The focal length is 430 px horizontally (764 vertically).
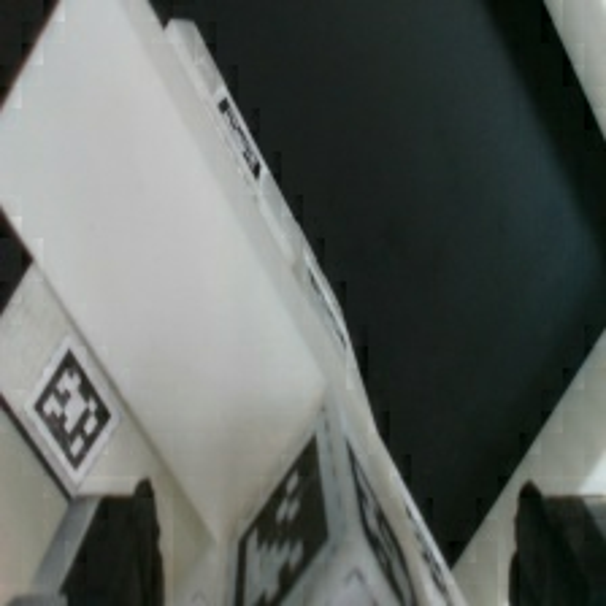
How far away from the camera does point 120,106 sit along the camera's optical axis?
0.07 metres

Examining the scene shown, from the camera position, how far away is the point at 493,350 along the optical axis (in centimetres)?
19.7

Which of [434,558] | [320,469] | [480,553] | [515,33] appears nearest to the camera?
[320,469]

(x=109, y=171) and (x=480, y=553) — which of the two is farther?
(x=480, y=553)

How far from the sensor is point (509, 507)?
0.664 feet

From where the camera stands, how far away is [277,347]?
85 mm

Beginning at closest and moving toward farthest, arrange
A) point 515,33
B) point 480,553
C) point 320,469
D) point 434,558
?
point 320,469 → point 434,558 → point 515,33 → point 480,553

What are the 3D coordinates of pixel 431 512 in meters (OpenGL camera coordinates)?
(0.060, -0.059, -0.208)

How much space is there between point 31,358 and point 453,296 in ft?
0.55

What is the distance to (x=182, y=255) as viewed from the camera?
80 millimetres

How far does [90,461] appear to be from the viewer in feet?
0.52

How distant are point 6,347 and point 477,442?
0.20 meters

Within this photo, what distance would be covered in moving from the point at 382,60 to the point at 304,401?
115 millimetres

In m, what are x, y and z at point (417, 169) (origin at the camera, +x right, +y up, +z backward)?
(0.047, 0.031, -0.182)

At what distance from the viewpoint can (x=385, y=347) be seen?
194 mm

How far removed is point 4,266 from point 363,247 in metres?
0.15

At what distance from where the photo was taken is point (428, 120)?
18.0cm

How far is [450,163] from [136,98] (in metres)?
0.14

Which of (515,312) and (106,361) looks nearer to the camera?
(106,361)

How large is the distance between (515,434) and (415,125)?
97 mm

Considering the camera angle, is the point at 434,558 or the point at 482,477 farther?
the point at 482,477

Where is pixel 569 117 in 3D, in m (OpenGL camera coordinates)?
(0.112, 0.044, -0.184)

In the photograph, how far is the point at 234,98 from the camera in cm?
17.2
